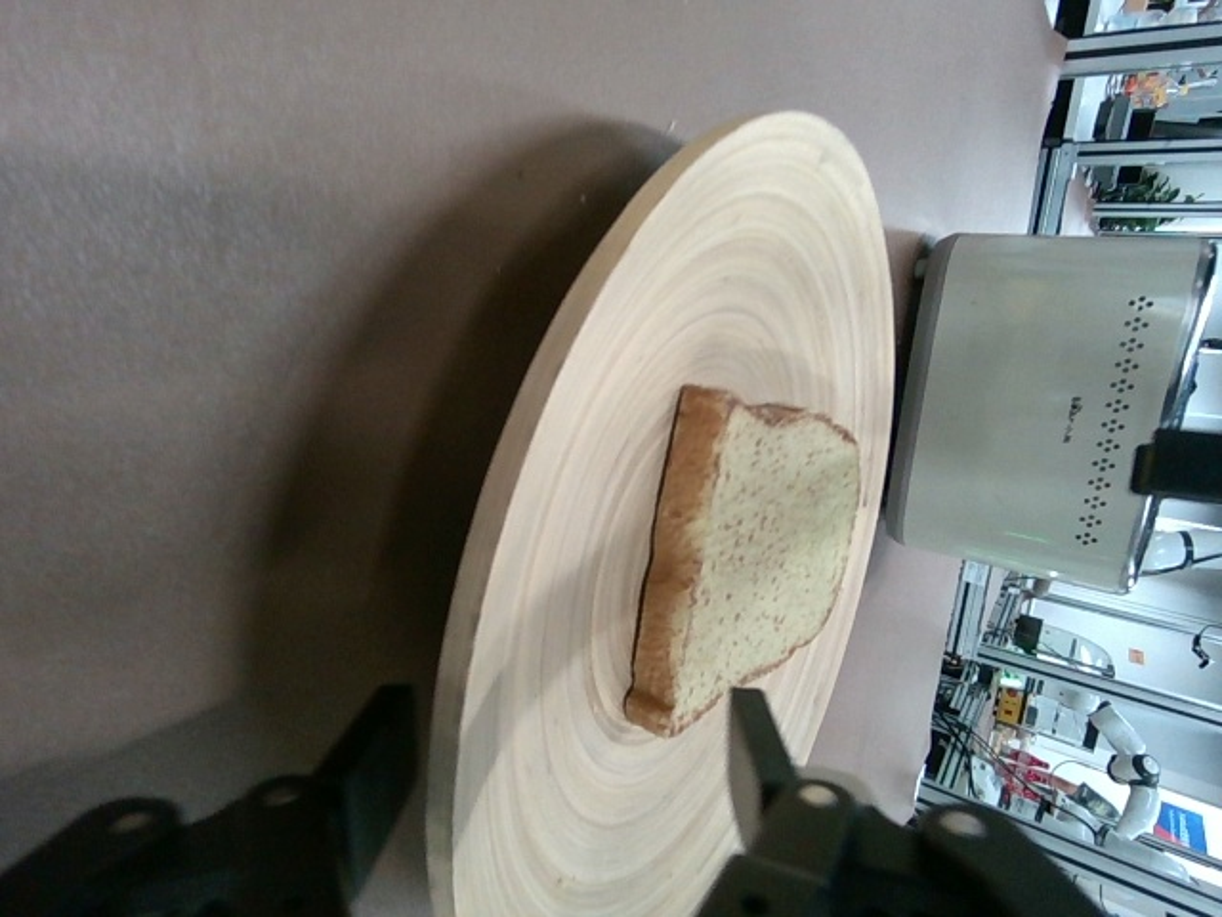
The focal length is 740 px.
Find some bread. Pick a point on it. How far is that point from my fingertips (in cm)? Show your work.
Where the fingertips would meet: pixel (570, 746), depth ≈ 16.4 cm
Bread: pixel (760, 478), depth ≈ 24.9 cm
Forward = object depth - fingertip depth = 24.9 - 16.4 = 8.5 cm
Right of the fingertips ≈ 5.9 cm
Down from the fingertips ≈ -5.8 cm
Straight-line distance = √(forward² + right² + down²) = √(8.5² + 5.9² + (-5.8)²) = 11.9 cm
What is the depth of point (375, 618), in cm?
16.7
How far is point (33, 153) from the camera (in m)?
0.100
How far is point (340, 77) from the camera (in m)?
0.136
